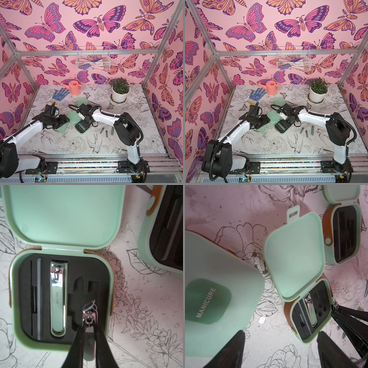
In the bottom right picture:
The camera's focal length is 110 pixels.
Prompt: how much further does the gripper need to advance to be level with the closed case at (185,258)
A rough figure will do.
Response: Around 3 centimetres.

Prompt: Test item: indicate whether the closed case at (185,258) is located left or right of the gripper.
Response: Left.

